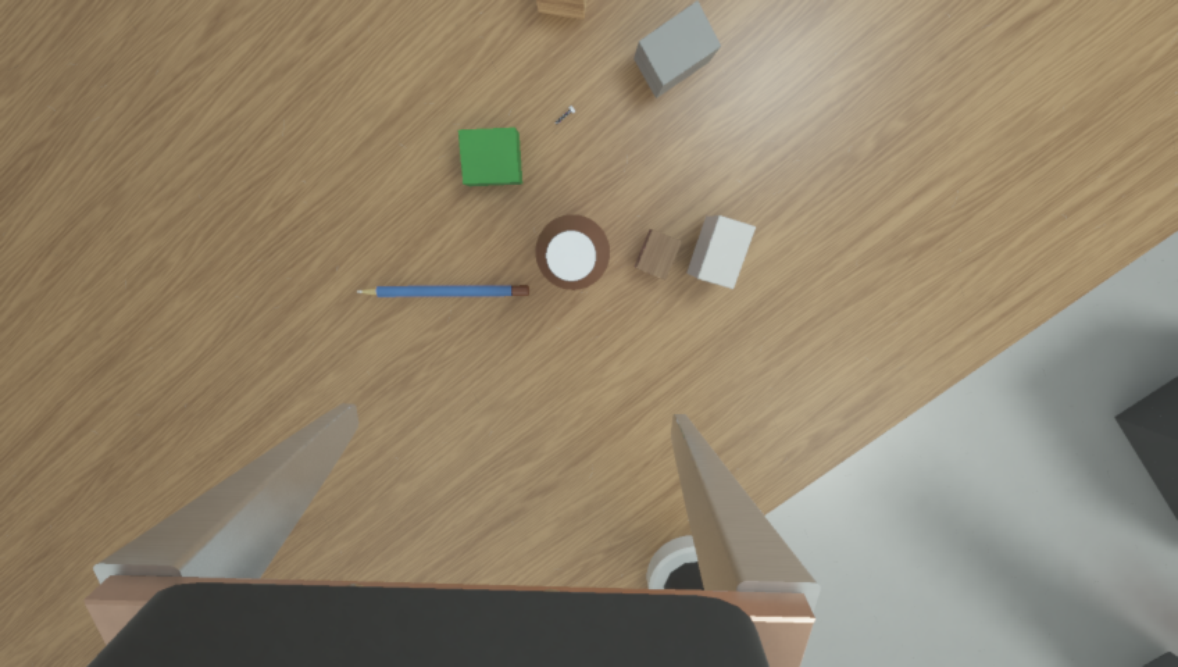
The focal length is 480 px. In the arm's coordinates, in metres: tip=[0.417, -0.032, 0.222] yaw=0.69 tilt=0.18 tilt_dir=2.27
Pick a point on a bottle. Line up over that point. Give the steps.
Bottle: at (573, 252)
Where the gripper would land: (559, 298)
Error right in the image ~ 0.013 m
Error up in the image ~ 0.046 m
Image right, in the arm's axes = (cos(yaw), sin(yaw)) = (cos(0.69), sin(0.69)) = (0.771, 0.637)
Image up, in the arm's axes = (-sin(yaw), cos(yaw)) = (-0.637, 0.771)
Move = error right * image right + error up * image up = 0.013 * (0.771, 0.637) + 0.046 * (-0.637, 0.771) = (-0.019, 0.044) m
Goal = tip + move = (0.417, -0.032) + (-0.019, 0.044) = (0.398, 0.012) m
Distance to move = sqrt((-0.019)**2 + 0.044**2) = 0.048 m
Lined up to begin with (within 0.02 m)? 0.048 >= 0.02, so no
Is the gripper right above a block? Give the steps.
Block: at (657, 253)
Where the gripper would land: (559, 298)
Error right in the image ~ 0.080 m
Error up in the image ~ 0.042 m
Image right, in the arm's axes = (cos(yaw), sin(yaw)) = (cos(0.69), sin(0.69)) = (0.771, 0.637)
Image up, in the arm's axes = (-sin(yaw), cos(yaw)) = (-0.637, 0.771)
Move = error right * image right + error up * image up = 0.080 * (0.771, 0.637) + 0.042 * (-0.637, 0.771) = (0.035, 0.083) m
Goal = tip + move = (0.417, -0.032) + (0.035, 0.083) = (0.452, 0.051) m
Distance to move = sqrt(0.035**2 + 0.083**2) = 0.090 m
Lined up (within 0.02 m)? 0.090 >= 0.02, so no
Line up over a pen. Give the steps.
Pen: at (448, 291)
Where the gripper would land: (559, 298)
Error right in the image ~ -0.094 m
Error up in the image ~ 0.004 m
Image right, in the arm's axes = (cos(yaw), sin(yaw)) = (cos(0.69), sin(0.69)) = (0.771, 0.637)
Image up, in the arm's axes = (-sin(yaw), cos(yaw)) = (-0.637, 0.771)
Move = error right * image right + error up * image up = -0.094 * (0.771, 0.637) + 0.004 * (-0.637, 0.771) = (-0.075, -0.057) m
Goal = tip + move = (0.417, -0.032) + (-0.075, -0.057) = (0.342, -0.089) m
Distance to move = sqrt((-0.075)**2 + (-0.057)**2) = 0.094 m
Lined up to begin with (within 0.02 m)? 0.094 >= 0.02, so no
